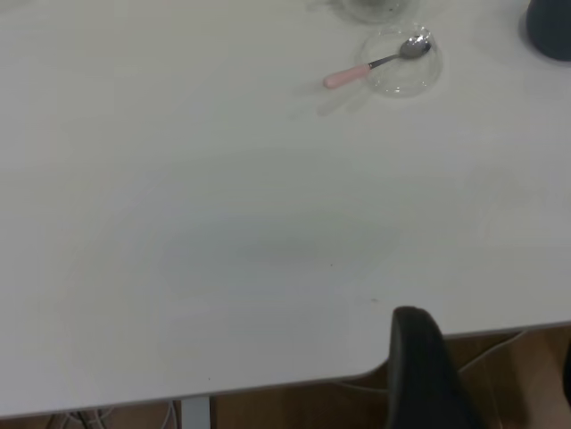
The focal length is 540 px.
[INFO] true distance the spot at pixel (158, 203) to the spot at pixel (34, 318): 6in
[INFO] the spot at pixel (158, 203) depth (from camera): 21in
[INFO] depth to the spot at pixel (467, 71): 23in
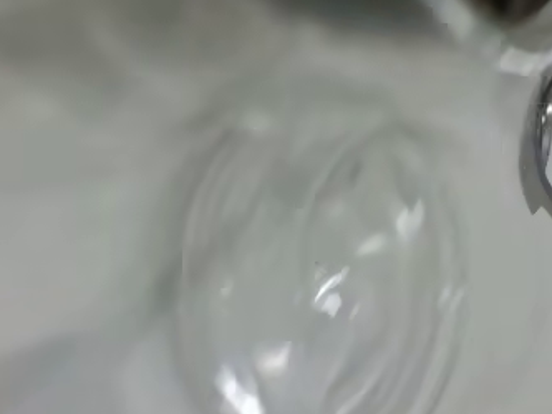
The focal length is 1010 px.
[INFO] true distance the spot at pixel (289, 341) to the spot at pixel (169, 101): 2in
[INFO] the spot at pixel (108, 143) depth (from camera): 7in
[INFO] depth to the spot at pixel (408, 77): 10in
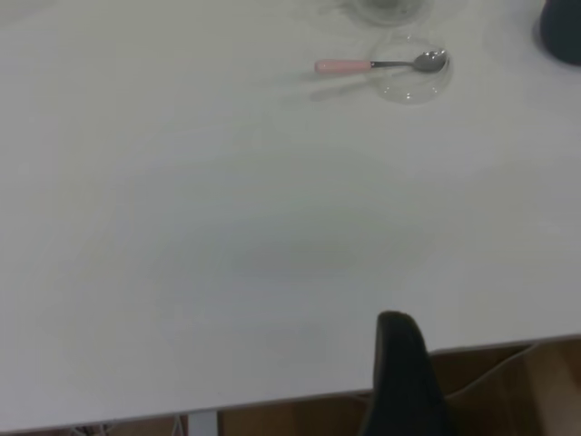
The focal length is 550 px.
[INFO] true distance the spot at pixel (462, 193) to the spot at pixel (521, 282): 4in
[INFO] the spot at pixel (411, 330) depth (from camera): 4in
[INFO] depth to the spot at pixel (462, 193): 21in
